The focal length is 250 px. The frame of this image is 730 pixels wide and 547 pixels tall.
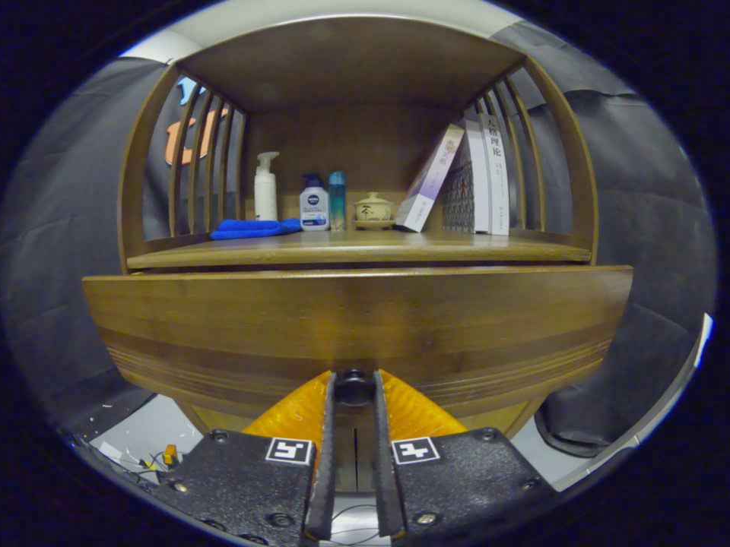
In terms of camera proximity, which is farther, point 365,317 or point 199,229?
point 199,229

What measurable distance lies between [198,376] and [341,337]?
14.0 cm

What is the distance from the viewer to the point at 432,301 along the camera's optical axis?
13.7cm

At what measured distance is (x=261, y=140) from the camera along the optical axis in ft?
1.54

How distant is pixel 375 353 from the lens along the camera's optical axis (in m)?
0.15

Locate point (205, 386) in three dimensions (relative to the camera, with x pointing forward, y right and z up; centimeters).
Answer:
(15.6, -13.7, -11.3)

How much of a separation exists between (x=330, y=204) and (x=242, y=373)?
420 mm

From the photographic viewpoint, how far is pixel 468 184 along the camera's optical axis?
0.37 meters

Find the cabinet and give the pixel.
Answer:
(127, 189)

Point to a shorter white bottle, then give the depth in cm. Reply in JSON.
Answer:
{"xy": [314, 203], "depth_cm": 47.8}

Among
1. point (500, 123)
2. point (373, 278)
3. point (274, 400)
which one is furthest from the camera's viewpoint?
point (500, 123)

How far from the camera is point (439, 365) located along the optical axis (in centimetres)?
14.9

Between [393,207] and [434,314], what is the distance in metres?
0.42

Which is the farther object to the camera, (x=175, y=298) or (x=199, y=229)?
(x=199, y=229)

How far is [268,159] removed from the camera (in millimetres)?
421

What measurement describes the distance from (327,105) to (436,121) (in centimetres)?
26.9

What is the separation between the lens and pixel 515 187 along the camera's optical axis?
32.7cm

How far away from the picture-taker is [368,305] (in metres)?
0.14

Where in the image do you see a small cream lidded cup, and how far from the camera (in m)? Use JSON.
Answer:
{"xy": [373, 210], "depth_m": 0.444}

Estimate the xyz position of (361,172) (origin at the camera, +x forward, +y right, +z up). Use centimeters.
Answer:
(49.8, -0.6, 25.7)

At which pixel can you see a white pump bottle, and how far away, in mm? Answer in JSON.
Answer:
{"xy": [265, 189], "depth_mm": 432}
